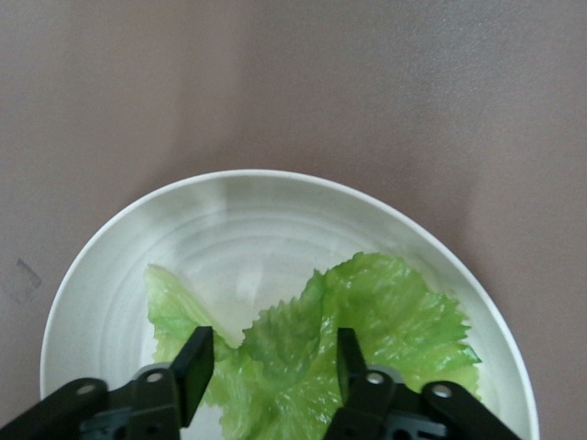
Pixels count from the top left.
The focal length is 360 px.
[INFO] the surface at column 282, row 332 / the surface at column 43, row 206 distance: 16 cm
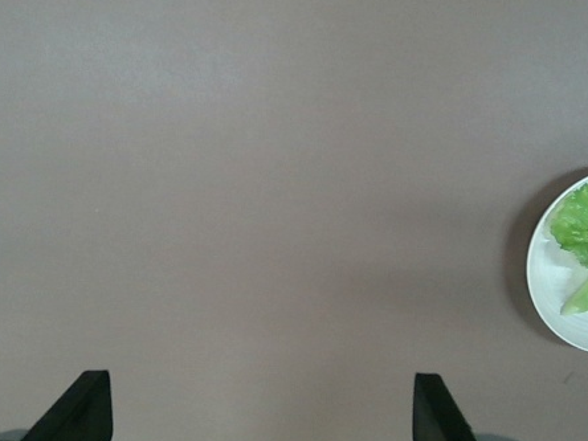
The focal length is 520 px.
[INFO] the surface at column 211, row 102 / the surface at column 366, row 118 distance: 18 cm
